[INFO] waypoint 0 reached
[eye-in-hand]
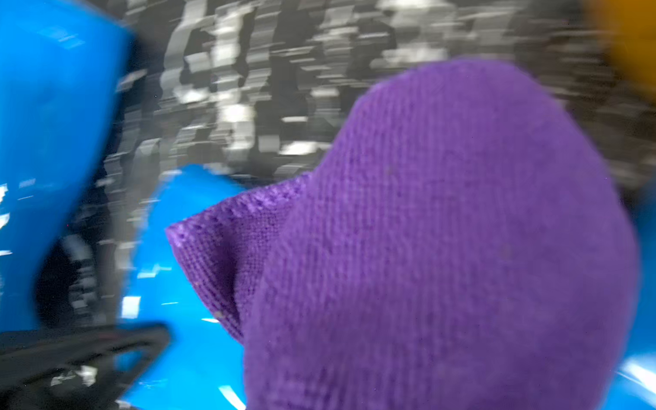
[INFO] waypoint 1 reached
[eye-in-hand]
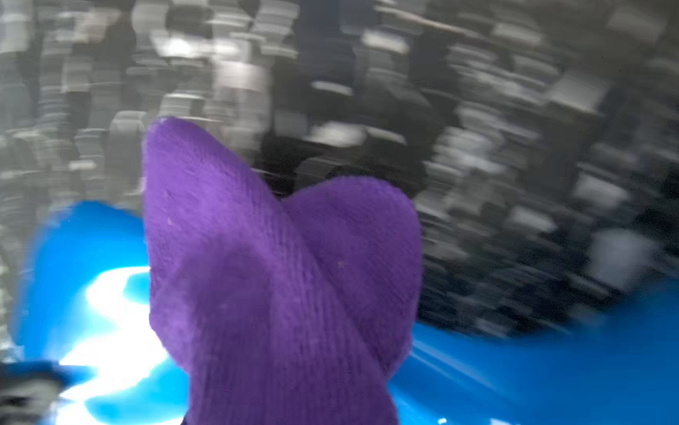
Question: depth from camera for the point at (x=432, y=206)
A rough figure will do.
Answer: The depth is 4 inches.

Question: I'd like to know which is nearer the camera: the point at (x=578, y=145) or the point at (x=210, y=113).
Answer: the point at (x=578, y=145)

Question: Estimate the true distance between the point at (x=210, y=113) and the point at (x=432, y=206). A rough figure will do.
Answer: ~4 inches

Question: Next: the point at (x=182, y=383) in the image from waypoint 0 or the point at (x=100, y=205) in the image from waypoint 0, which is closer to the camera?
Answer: The point at (x=182, y=383) in the image from waypoint 0, it seems.

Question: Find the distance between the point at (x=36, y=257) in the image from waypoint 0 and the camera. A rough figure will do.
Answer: Roughly 9 inches.

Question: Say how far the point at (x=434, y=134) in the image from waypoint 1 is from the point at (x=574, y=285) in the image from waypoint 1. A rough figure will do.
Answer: 3 inches or so.

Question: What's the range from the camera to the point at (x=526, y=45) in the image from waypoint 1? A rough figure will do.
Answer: About 4 inches.

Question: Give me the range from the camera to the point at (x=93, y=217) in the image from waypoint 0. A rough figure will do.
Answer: The point at (x=93, y=217) in the image from waypoint 0 sits about 9 inches away.

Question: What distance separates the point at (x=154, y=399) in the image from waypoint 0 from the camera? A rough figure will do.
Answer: It's about 7 inches away.

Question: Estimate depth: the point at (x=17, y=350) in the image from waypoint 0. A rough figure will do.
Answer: Close to 5 inches.

